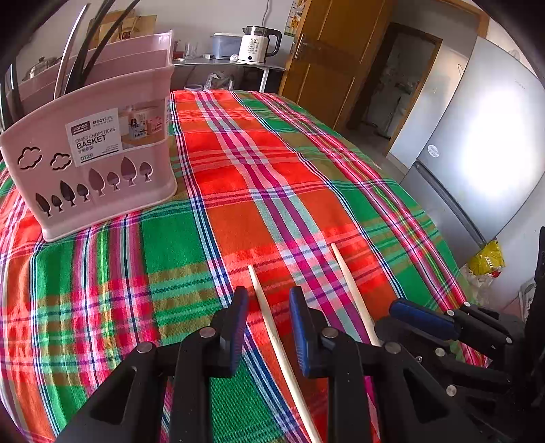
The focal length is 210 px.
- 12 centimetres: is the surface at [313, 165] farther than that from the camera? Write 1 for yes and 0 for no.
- 1
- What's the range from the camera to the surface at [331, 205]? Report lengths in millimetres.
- 198 millimetres
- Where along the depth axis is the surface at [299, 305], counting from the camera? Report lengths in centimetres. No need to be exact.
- 10 centimetres
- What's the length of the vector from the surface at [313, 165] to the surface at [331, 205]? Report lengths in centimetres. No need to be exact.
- 7 centimetres
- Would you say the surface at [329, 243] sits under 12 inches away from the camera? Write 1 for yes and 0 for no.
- 1
